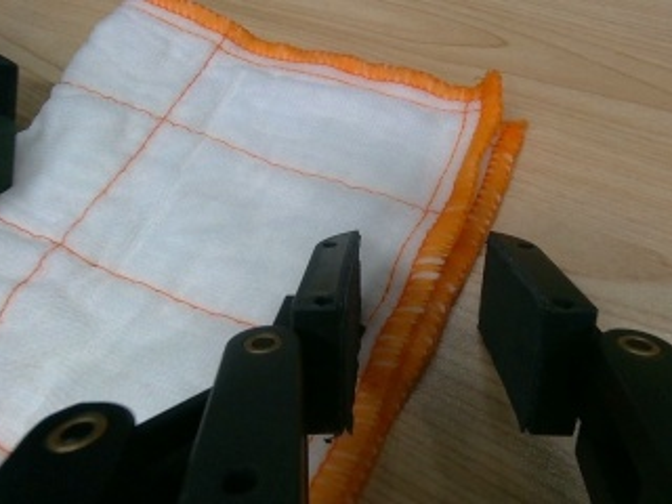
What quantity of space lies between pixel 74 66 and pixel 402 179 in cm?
10.8

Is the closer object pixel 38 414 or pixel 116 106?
pixel 38 414

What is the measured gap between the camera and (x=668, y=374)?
0.188 feet

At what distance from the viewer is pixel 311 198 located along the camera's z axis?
4.93 inches

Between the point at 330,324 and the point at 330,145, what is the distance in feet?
0.238

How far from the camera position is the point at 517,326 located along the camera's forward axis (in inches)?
2.95

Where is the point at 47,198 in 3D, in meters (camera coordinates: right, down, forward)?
(-0.081, -0.015, 0.136)

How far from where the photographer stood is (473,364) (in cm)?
10.4

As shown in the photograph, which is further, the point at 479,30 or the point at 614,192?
the point at 479,30

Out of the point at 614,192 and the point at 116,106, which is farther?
the point at 116,106

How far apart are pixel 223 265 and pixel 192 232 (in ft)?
0.046

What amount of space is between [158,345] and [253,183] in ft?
0.159

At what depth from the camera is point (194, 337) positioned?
0.113 metres

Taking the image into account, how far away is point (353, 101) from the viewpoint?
0.135 m

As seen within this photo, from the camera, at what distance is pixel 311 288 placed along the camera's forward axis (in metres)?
0.076

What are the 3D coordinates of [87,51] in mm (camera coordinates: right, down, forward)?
(-76, -62, 147)

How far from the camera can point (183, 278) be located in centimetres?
12.2

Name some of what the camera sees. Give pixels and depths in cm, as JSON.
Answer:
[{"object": "cloth", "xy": [143, 211], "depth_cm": 13.1}, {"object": "doubled orange hem", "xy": [448, 274], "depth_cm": 11.2}]
